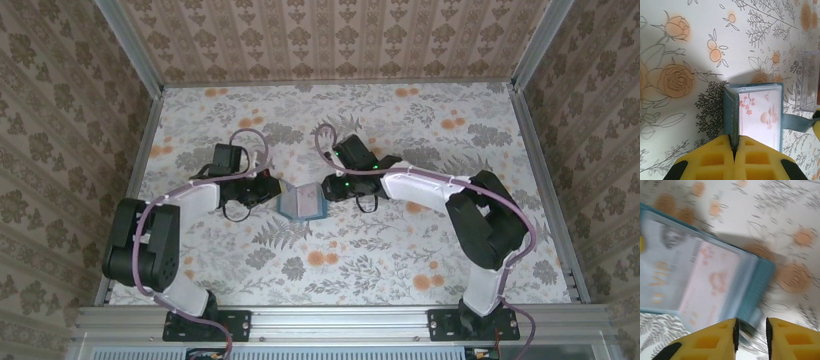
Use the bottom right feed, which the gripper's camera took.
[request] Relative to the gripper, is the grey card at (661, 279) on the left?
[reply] Yes.
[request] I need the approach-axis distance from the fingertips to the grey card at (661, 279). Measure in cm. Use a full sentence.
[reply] The remaining forward travel before the fingers are even with the grey card at (661, 279) is 6.2 centimeters.
